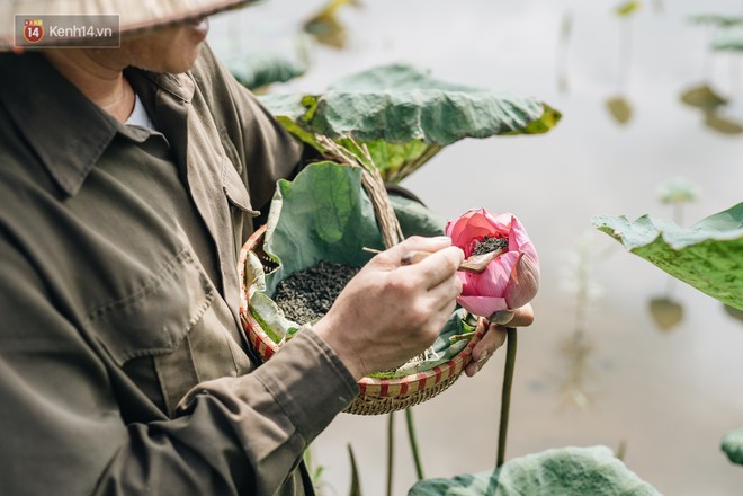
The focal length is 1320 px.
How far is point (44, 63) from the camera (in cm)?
128.6
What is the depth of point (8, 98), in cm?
127.4
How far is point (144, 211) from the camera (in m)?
1.333
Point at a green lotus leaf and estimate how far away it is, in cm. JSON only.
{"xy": [408, 114], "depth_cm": 176.0}
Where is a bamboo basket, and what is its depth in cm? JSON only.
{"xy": [368, 386], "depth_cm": 142.2}
